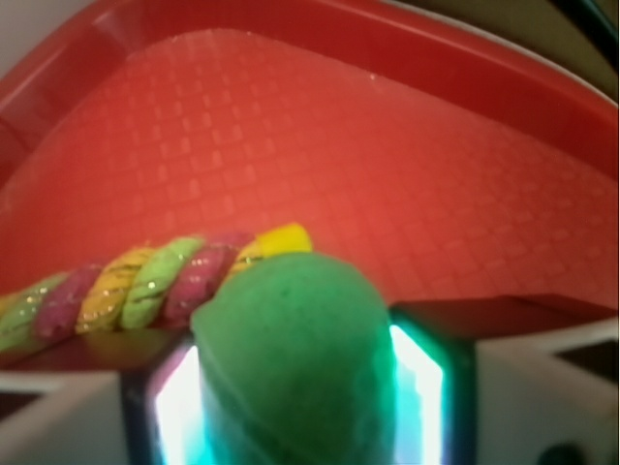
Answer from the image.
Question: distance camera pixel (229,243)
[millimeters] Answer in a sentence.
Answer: It's 74 mm away.

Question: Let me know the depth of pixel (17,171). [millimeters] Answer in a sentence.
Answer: The depth is 93 mm.

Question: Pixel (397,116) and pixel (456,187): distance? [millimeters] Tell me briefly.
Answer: About 30 mm.

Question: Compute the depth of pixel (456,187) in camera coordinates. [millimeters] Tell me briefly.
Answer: 92 mm.

